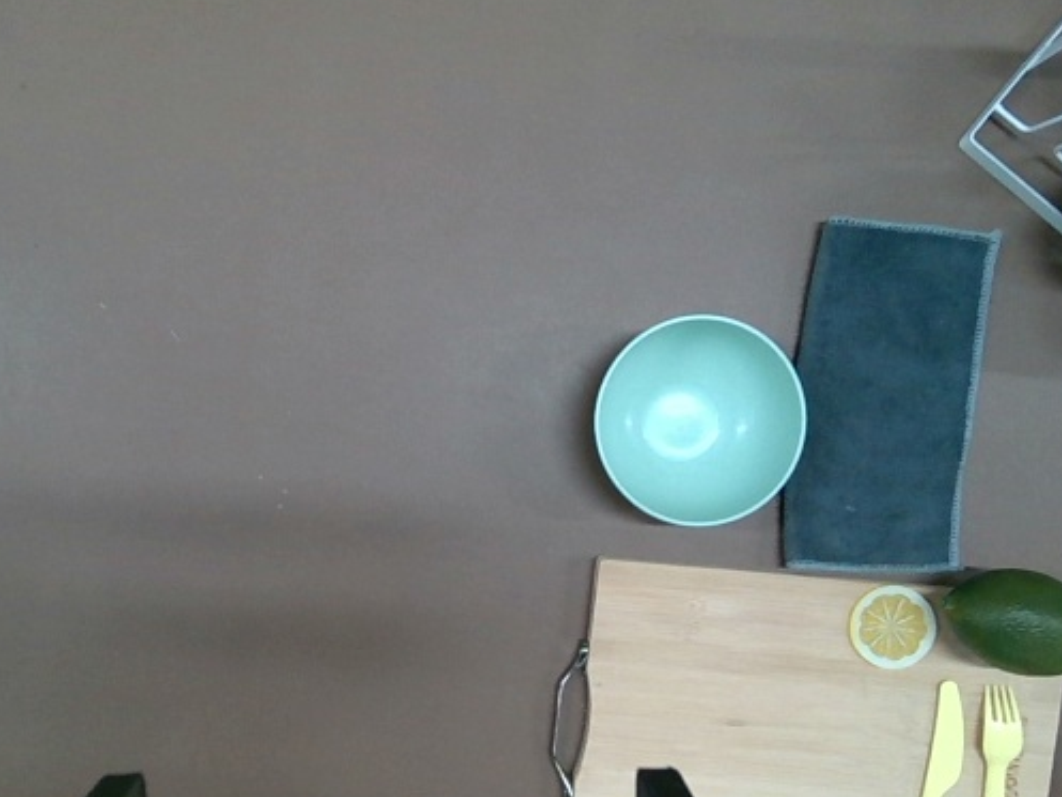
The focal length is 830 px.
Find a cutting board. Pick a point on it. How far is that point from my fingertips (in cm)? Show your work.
Where the fingertips would meet: pixel (394, 783), depth ≈ 16.4 cm
Cutting board: pixel (727, 676), depth ≈ 57.5 cm
Forward = object depth − fingertip depth = 57.5 − 16.4 = 41.1 cm
Right of the fingertips ≈ 20.5 cm
Down from the fingertips ≈ 7.6 cm
Distance = √(forward² + right² + down²) = √(41.1² + 20.5² + 7.6²) = 46.6 cm
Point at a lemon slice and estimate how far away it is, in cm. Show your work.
Position in the image: (894, 627)
Edge pixels: (862, 596), (921, 655)
Size in the image = √((921 − 862)² + (655 − 596)²) = 83 px
Actual size ≈ 5.9 cm
Depth = focal length × actual size ÷ size in the image = 830 × 5.9 ÷ 83 = 59.0 cm
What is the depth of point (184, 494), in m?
0.587
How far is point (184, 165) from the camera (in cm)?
57.3
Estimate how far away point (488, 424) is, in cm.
57.9
